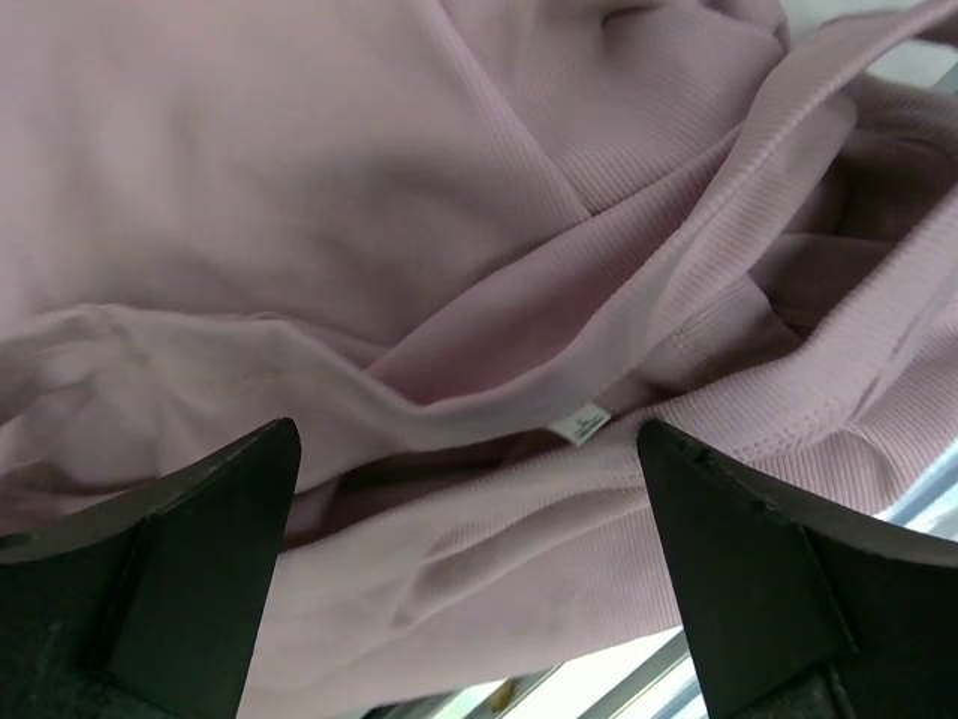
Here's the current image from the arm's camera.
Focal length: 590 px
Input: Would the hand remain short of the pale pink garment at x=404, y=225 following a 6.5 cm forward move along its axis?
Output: No.
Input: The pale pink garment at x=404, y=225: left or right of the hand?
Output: Left.
